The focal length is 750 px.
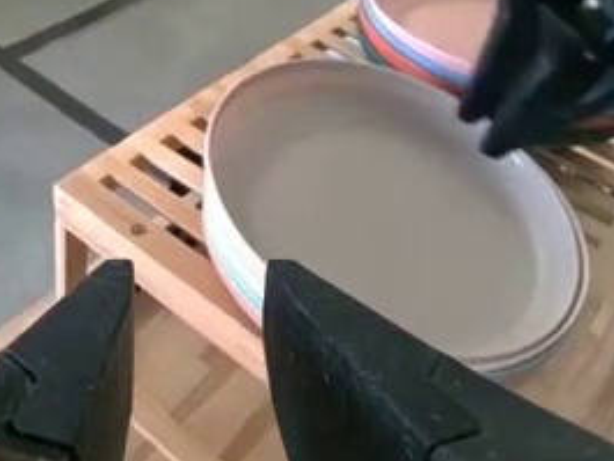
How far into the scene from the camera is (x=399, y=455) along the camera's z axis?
0.07 metres

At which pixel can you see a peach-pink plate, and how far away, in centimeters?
[436,17], 54.1 centimeters

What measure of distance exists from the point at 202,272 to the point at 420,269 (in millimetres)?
112

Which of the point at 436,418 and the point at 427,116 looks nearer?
the point at 436,418

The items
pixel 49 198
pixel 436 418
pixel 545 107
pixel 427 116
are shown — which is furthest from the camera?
pixel 49 198

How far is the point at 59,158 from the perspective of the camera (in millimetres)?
1902

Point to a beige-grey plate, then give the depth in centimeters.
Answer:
(390, 207), 42.6 centimeters

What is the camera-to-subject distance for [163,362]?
0.54m

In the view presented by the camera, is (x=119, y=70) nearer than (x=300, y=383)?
No

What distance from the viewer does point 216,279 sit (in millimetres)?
379

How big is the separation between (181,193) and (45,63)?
196.5 centimetres

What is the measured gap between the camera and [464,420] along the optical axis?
0.07 metres

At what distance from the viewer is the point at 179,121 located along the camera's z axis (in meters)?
0.46

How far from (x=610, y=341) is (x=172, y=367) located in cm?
34.3

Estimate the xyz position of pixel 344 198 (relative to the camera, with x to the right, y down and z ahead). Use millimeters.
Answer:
(18, -18, 421)

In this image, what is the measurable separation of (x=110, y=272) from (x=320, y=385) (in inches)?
1.19

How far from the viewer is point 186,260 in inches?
15.03

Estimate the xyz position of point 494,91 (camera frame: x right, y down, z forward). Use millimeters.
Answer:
(88, -68, 385)

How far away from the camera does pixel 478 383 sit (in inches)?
3.00
